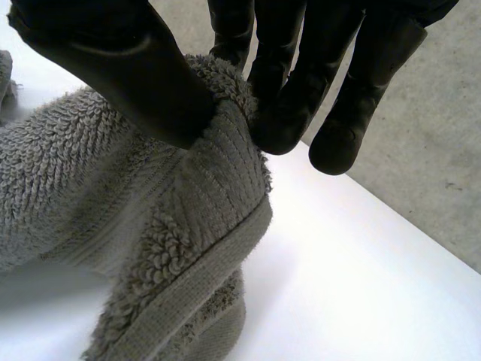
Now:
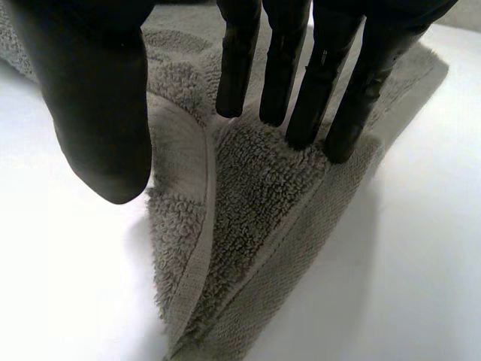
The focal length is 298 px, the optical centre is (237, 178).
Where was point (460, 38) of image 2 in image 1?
[378, 215]
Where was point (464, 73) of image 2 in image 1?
[360, 259]
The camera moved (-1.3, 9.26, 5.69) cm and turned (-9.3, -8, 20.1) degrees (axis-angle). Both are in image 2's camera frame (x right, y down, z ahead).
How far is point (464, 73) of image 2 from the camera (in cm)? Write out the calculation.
Same point in image 1: (360, 259)
Lens distortion: small
Without the rotation = (360, 259) rotated by (9.3, 8, -20.1) degrees = (422, 157)
Parallax in y = 157 − 73 = 84 px
Pixels from centre = 157 − 178 = -21 px
Depth = (focal length × move down − pixels from centre × move ahead) / parallax = (298 × 9.26 − (-21) × 5.69) / 84 = (2759.48 − (-119.49)) / 84 = 2878.97 / 84 = 34.3 cm
